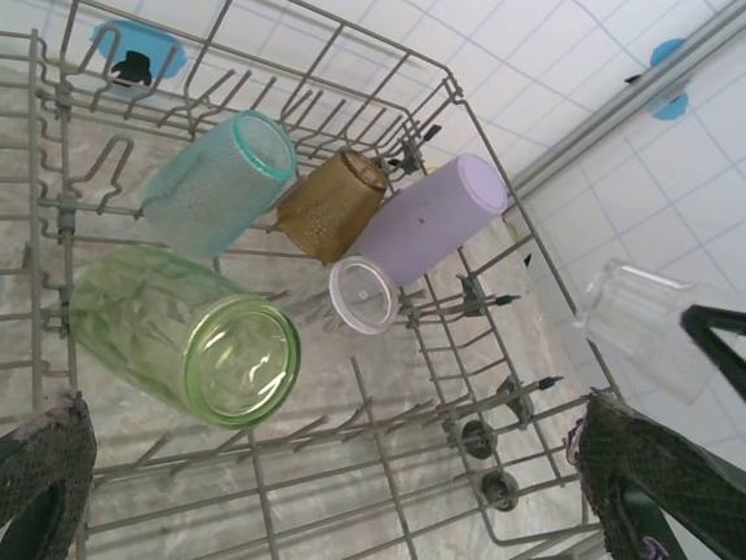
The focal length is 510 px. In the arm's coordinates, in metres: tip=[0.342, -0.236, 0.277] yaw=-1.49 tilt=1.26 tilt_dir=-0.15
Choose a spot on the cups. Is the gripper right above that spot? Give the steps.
Cups: pixel (179, 334)
Where the gripper would land: below the picture
Error right in the picture ≈ 0.000 m
Error up in the picture ≈ 0.081 m
Picture right, in the arm's axes = (cos(yaw), sin(yaw)) = (cos(-1.49), sin(-1.49)) = (0.081, -0.997)
Picture up, in the arm's axes = (-sin(yaw), cos(yaw)) = (0.997, 0.081)
Move = error right · picture right + error up · picture up = 0.000 · (0.081, -0.997) + 0.081 · (0.997, 0.081) = (0.081, 0.007) m
Target = tip + move = (0.342, -0.236) + (0.081, 0.007) = (0.423, -0.229) m
Distance to move = √(0.081² + 0.007²) = 0.081 m
Lined up (within 0.02 m)? 0.081 ≥ 0.02, so no
